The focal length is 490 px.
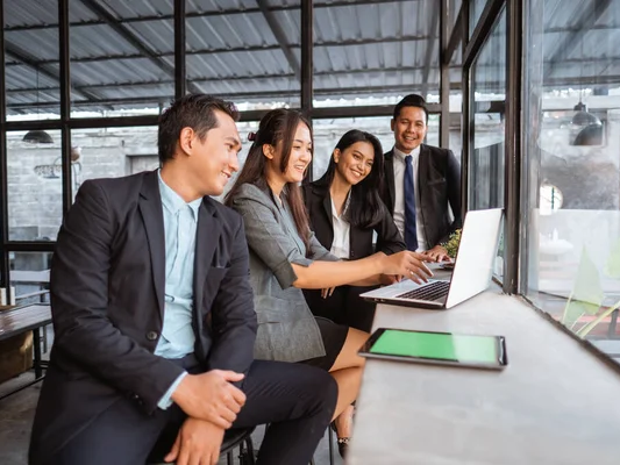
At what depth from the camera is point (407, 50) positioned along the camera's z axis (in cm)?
423

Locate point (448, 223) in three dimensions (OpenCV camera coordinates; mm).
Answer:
(819, -52, 2886)

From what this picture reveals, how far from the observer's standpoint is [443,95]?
12.6 feet

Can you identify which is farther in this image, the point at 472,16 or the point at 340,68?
the point at 340,68

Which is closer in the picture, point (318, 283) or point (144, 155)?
point (318, 283)

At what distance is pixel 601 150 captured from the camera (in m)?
1.07

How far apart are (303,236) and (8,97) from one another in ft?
12.9

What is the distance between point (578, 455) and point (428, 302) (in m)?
0.79

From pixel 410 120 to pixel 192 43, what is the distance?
8.21 feet

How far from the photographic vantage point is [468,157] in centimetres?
291

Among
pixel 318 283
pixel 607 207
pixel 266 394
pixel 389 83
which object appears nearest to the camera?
pixel 607 207

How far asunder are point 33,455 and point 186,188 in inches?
29.5

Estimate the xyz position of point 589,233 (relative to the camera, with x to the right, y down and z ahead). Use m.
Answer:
(0.68, 0.00, 1.19)

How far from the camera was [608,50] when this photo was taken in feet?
3.58

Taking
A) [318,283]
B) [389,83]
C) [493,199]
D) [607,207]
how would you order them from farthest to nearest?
[389,83] → [493,199] → [318,283] → [607,207]

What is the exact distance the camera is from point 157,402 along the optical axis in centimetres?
113

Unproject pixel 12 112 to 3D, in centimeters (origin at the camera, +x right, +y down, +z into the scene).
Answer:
(-271, -110, 446)

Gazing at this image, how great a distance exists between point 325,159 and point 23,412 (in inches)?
109

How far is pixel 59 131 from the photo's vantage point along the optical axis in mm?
4387

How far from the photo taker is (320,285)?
63.0 inches

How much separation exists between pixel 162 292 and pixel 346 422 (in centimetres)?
106

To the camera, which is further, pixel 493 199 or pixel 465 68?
pixel 465 68

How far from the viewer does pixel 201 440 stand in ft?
3.71
